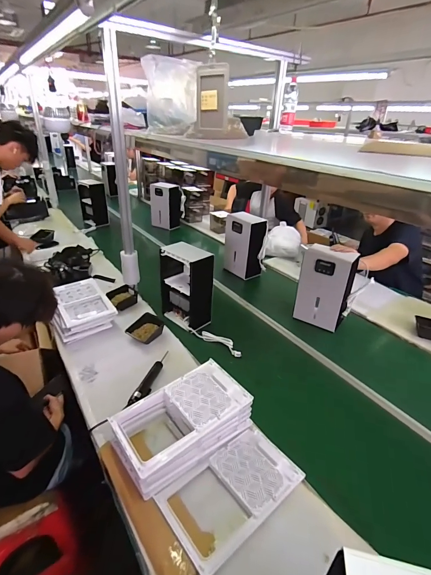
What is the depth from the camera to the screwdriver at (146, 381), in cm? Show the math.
Edges: (168, 351), (127, 407)
True span across the line of sight ≈ 25.4 cm
Span in the image = √((168 - 127)² + (407 - 351)²) = 69 px
Focal length ≈ 310 px
Depth = focal length × true span / span in the image = 310 × 25.4 / 69 = 114.1 cm
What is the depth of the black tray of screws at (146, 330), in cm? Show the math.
Edges: (134, 339), (159, 318)
True span across the line of sight ≈ 14.2 cm
Span in the image = √((159 - 134)² + (339 - 318)²) = 33 px
Depth = focal length × true span / span in the image = 310 × 14.2 / 33 = 133.4 cm
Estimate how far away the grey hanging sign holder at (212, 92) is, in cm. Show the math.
Edges: (213, 63), (211, 130)
True span across the line of sight ≈ 12.6 cm
Span in the image = √((213 - 211)² + (130 - 63)²) = 67 px
Depth = focal length × true span / span in the image = 310 × 12.6 / 67 = 58.3 cm
